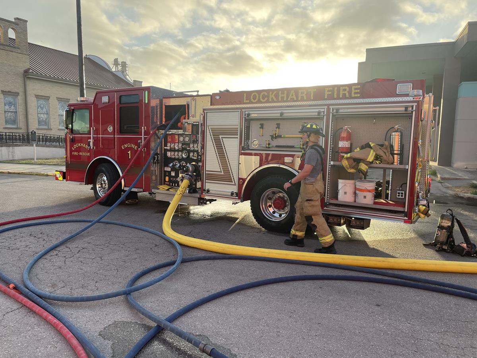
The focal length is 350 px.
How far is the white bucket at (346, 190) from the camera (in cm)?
547.3
